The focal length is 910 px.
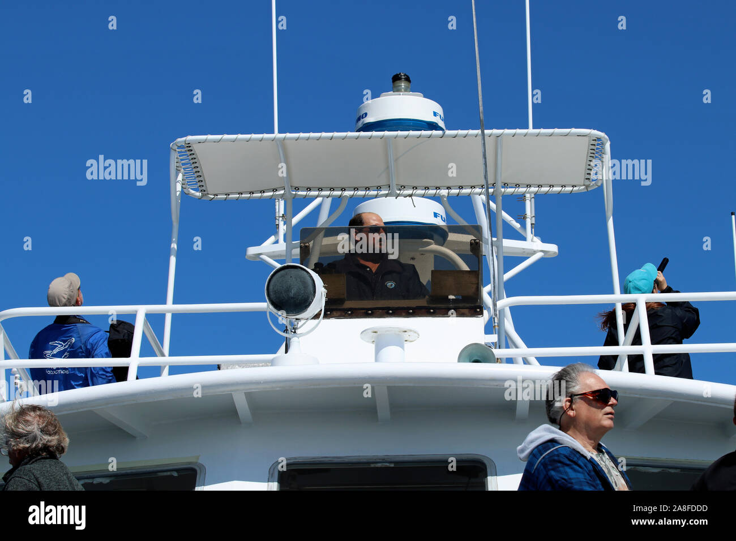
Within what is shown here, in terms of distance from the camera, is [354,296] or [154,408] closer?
[154,408]

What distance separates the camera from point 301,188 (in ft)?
29.9

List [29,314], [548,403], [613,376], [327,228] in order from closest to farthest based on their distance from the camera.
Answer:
[548,403]
[613,376]
[29,314]
[327,228]

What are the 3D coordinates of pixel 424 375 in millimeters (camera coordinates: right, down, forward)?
(322, 594, 5148)

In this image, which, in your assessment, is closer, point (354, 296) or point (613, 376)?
point (613, 376)

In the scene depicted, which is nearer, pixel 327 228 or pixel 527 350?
pixel 527 350

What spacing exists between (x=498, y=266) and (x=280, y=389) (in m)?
3.21

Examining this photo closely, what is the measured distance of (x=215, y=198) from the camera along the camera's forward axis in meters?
9.17

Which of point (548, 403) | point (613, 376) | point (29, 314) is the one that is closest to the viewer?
point (548, 403)

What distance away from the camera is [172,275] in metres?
8.22

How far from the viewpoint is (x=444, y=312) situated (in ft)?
24.0

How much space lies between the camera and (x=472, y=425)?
5.62 metres

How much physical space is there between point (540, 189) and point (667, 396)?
4207 millimetres

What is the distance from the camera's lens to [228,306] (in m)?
6.42

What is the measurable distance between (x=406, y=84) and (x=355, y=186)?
6.22 ft

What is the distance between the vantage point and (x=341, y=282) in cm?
735

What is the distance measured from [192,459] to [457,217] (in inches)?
189

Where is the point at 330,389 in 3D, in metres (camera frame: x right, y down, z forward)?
(-0.22, 0.71, 5.40)

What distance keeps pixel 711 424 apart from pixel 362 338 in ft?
7.63

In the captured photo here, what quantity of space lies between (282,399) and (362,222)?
2.34 metres

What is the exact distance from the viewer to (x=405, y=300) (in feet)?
23.9

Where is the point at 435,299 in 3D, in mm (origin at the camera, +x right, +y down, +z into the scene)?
(539, 230, 7316)

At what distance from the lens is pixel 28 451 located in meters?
3.94
